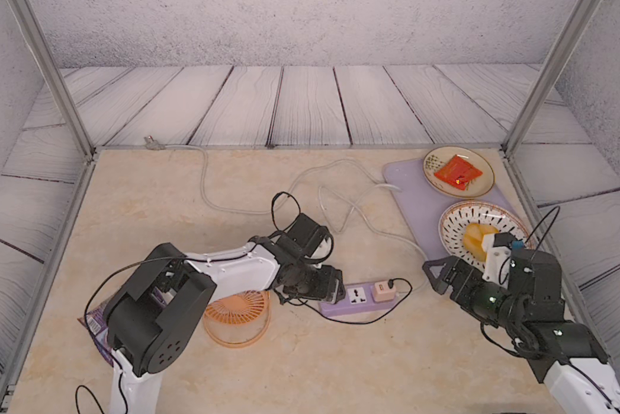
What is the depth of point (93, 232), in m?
1.068
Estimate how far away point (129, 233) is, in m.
1.067
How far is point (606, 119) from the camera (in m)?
0.920
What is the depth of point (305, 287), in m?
0.824
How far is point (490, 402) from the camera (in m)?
0.814
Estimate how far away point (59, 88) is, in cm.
109.0
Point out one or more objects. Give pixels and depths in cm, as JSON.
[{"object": "pink USB plug adapter", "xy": [381, 289], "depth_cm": 87.9}, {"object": "beige plate", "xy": [478, 186], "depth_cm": 113.4}, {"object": "purple placemat", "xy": [422, 206], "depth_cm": 109.3}, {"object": "red packet", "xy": [459, 171], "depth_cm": 114.3}]
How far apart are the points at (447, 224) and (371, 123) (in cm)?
33.8
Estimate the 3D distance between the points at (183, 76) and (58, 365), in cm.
68.4
